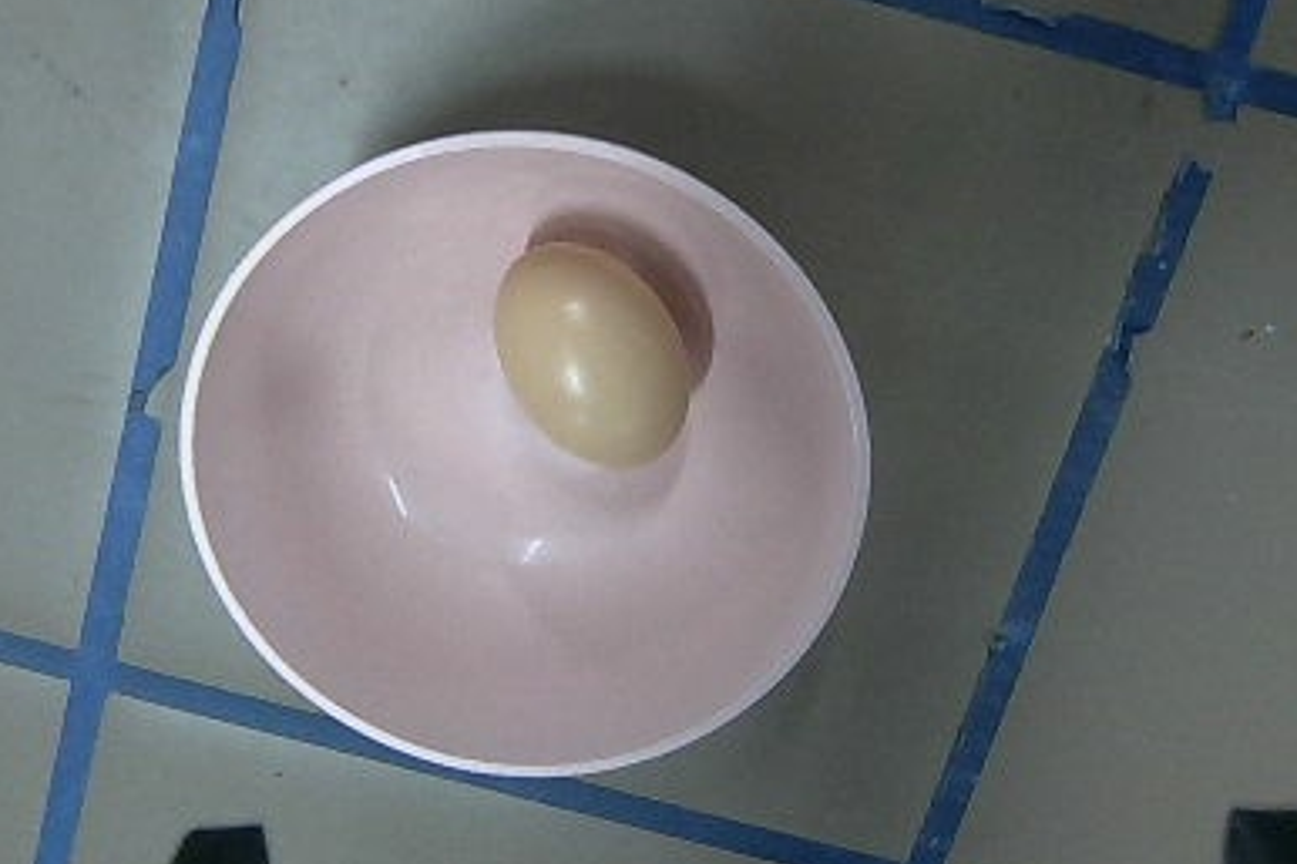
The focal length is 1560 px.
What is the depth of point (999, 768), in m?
0.43
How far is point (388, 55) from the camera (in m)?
0.38
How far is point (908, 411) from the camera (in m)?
0.41
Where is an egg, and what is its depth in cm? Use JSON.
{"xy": [593, 354], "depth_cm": 36.4}
